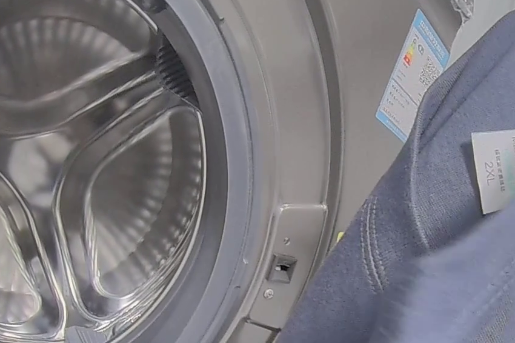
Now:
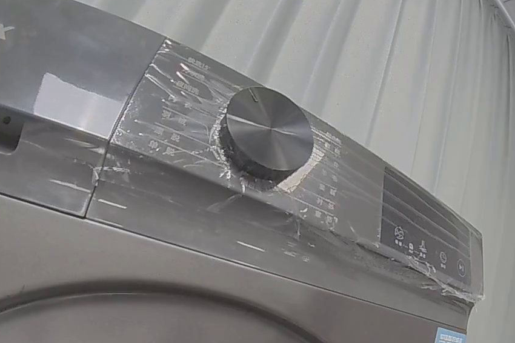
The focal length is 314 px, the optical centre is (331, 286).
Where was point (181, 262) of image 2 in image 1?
out of view
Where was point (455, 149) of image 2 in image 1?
hidden
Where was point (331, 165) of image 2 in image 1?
out of view
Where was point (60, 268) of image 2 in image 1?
out of view
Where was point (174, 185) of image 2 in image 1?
out of view
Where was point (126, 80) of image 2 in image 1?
out of view
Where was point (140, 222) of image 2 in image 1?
out of view
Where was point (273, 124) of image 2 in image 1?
out of view
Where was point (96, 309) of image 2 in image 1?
out of view
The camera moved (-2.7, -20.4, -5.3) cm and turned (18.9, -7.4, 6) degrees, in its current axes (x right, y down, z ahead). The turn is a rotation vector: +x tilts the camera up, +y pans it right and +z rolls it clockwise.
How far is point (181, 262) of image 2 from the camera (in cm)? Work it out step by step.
Same point in image 1: out of view, so can't triangulate
Estimated depth ≈ 16.4 cm
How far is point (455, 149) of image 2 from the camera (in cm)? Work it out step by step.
Same point in image 1: hidden, so can't triangulate
Estimated depth ≈ 125.6 cm
